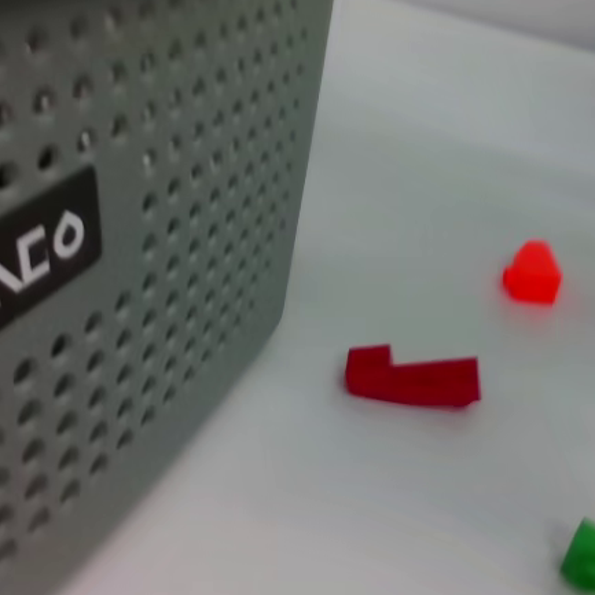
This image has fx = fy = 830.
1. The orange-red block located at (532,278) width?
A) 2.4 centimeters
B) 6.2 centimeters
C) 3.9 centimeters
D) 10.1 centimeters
A
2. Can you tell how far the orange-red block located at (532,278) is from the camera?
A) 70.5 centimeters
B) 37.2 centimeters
B
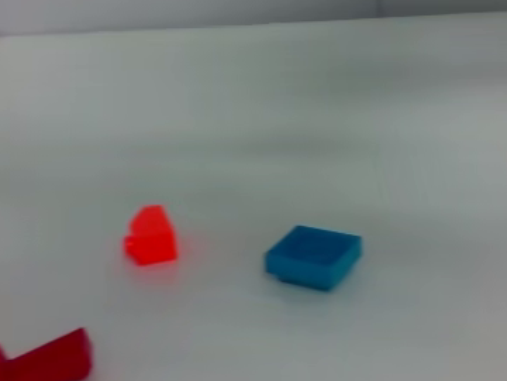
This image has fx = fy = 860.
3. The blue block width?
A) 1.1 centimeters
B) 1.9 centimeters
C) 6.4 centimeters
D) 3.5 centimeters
D
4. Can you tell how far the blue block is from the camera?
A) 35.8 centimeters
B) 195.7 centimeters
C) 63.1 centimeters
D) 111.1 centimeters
A
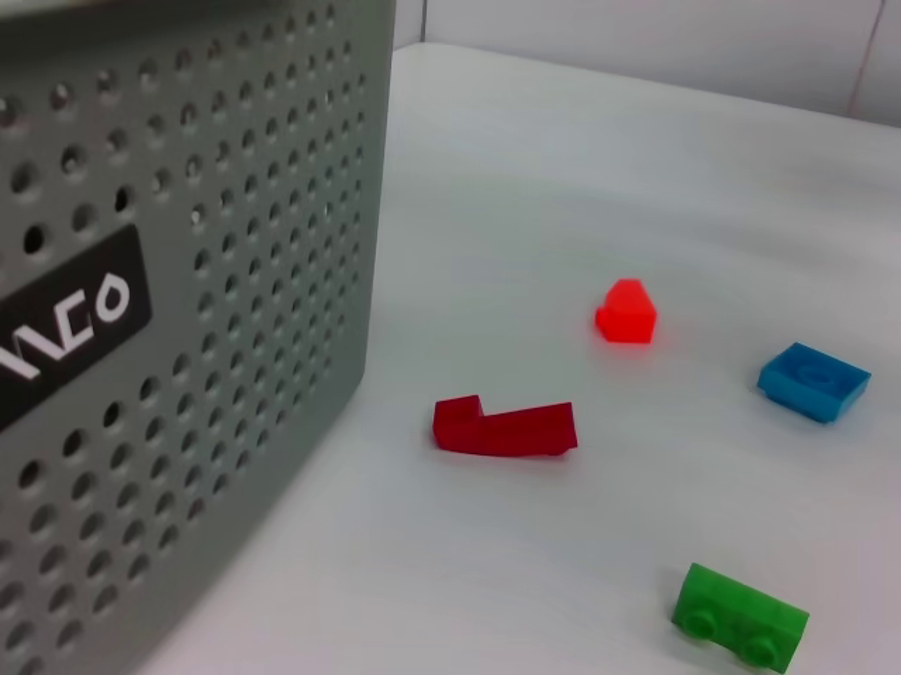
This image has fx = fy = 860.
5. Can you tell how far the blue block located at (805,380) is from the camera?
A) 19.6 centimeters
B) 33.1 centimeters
B
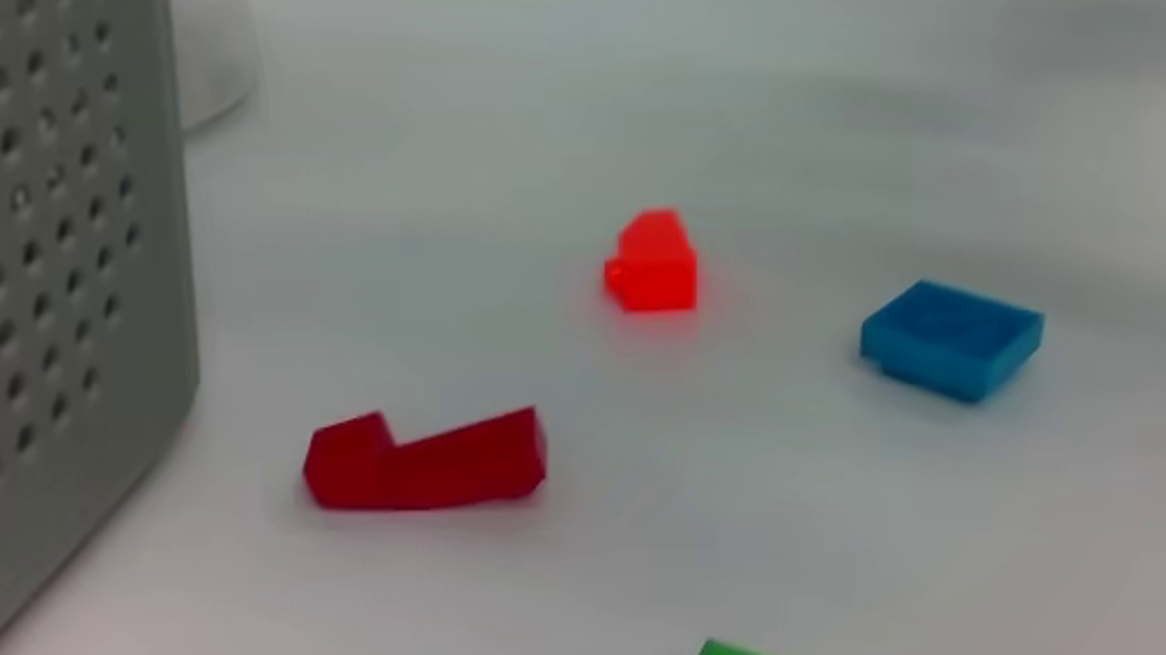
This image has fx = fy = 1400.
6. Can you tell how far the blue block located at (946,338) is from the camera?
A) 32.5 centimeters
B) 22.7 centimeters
A
